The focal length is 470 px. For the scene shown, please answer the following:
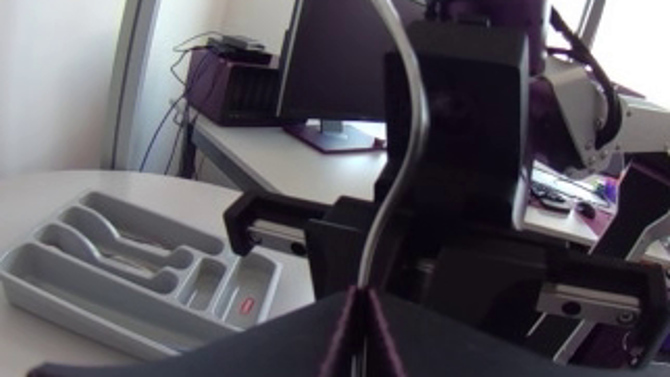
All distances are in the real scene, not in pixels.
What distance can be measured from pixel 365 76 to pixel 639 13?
5.631 ft

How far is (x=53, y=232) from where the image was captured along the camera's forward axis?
23.71 inches

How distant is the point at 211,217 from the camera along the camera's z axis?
0.888 metres

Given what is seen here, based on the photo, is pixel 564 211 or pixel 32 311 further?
pixel 564 211

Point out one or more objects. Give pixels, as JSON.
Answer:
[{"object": "fork", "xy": [419, 115]}]

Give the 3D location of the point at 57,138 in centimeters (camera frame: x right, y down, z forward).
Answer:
(-70.6, -12.1, 104.6)

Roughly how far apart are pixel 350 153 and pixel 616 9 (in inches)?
67.28

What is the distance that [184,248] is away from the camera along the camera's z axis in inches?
26.63

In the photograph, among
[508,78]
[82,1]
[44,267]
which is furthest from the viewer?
[82,1]

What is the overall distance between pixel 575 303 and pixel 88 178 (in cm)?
94.7

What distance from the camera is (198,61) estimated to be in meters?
1.401

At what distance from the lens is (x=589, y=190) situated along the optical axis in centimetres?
192.0

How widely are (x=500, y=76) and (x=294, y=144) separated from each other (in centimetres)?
133.3

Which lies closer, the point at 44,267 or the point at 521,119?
the point at 521,119

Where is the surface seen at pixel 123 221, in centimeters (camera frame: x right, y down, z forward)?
(-35.3, 5.7, 73.4)

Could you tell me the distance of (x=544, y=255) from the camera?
134 millimetres

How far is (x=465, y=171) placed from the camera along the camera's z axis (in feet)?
0.500

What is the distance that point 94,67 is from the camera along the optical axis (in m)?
1.127
